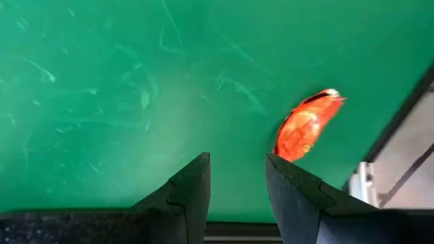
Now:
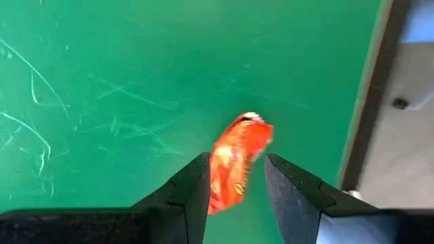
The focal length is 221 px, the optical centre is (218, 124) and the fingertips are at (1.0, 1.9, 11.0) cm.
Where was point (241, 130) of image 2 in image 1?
[322, 103]
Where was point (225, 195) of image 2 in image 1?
[296, 152]
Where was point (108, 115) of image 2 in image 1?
[219, 69]
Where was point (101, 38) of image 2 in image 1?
out of view
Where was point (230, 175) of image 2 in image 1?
[303, 136]
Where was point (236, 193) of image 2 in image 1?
[303, 151]
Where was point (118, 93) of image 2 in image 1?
[233, 51]
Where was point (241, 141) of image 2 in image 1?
[319, 110]
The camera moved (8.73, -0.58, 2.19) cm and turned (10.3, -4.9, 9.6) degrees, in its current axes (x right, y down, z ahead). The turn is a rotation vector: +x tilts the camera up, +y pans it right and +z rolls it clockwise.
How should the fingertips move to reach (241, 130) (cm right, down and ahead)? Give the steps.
Same point in image 1: (322, 103)
Lens distortion: small
Without the rotation = (322, 103) rotated by (-10.3, 4.9, -9.6) degrees = (343, 123)
Parallax in x = 343 − 241 = 102 px
Pixels from centre = 343 − 218 = 125 px
Depth = (focal length × move right − pixels from centre × move ahead) ÷ parallax = (221 × 8.73 − 125 × 2.19) ÷ 102 = (1929.33 − 273.75) ÷ 102 = 1655.58 ÷ 102 = 16.2 cm
Right of the camera = (x − centre x) × depth ÷ focal length = (241 − 218) × 16.2 ÷ 221 = 1.7 cm
Down from the camera = (y − centre y) × depth ÷ focal length = (130 − 124) × 16.2 ÷ 221 = 0.4 cm
Offset = (right, down, depth) − fingertips = (1.7, 0.4, 16.2) − (1.0, 1.9, 11.0) = (0.7, -1.5, 5.2) cm
If I closed now, would that point be between the fingertips? no
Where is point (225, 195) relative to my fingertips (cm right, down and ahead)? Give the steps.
Same point in image 1: (296, 152)
Lens distortion: small
Without the rotation = (296, 152) rotated by (-10.3, 4.9, -9.6) degrees = (329, 179)
Parallax in x = 329 − 225 = 104 px
Pixels from centre = 329 − 218 = 111 px
Depth = (focal length × move right − pixels from centre × move ahead) ÷ parallax = (221 × 8.73 − 111 × 2.19) ÷ 104 = (1929.33 − 243.09) ÷ 104 = 1686.24 ÷ 104 = 16.2 cm
Right of the camera = (x − centre x) × depth ÷ focal length = (225 − 218) × 16.2 ÷ 221 = 0.5 cm
Down from the camera = (y − centre y) × depth ÷ focal length = (195 − 124) × 16.2 ÷ 221 = 5.2 cm
Offset = (right, down, depth) − fingertips = (0.5, 5.2, 16.2) − (1.0, 1.9, 11.0) = (-0.5, 3.3, 5.2) cm
If I closed now, would that point be between the fingertips? no
